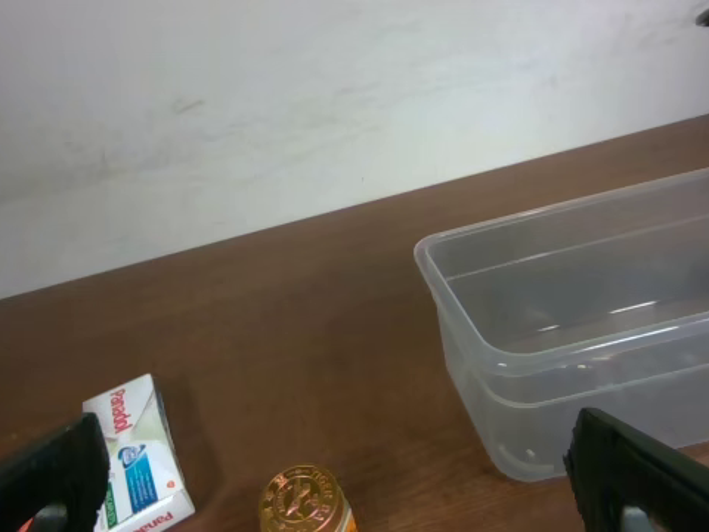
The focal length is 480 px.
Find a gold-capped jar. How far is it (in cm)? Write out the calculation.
Pixel: (305, 500)
Edge pixels: (262, 498), (346, 498)
Apparent size = 346 − 262 = 84 px
True size ≈ 4.0 cm
Distance = focal length × true size ÷ apparent size = 480 × 4.0 ÷ 84 = 22.9 cm
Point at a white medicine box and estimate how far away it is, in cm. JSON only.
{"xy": [138, 458], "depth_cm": 28.9}
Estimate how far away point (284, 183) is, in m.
0.611
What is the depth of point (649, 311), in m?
0.353
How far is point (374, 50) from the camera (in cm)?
55.8
